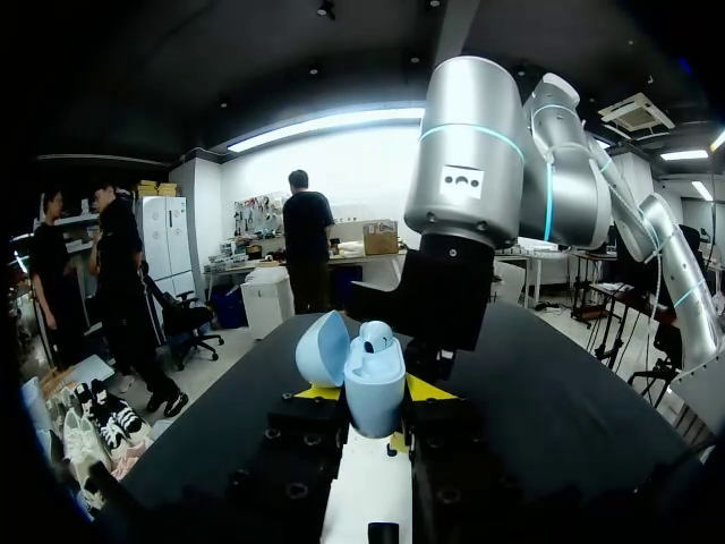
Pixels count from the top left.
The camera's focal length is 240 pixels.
Tell me the distance between the camera and the spot at column 406, row 234.
[1] 1.44 m
[2] 3.03 m
-> [2]
Work out whether the spot at column 429, row 209 or the spot at column 259, row 226 is the more distant one.
[1] the spot at column 259, row 226
[2] the spot at column 429, row 209
-> [1]
camera to the spot at column 359, row 235 distance pls
[1] 2.00 m
[2] 2.92 m
-> [2]
Next, the distance between the spot at column 283, row 201 and the spot at column 386, row 95.
[1] 1.99 m
[2] 1.26 m
[3] 3.15 m
-> [1]
Of the spot at column 283, row 201 and the spot at column 386, row 95, which has the smaller depth?
[1] the spot at column 386, row 95
[2] the spot at column 283, row 201
-> [1]
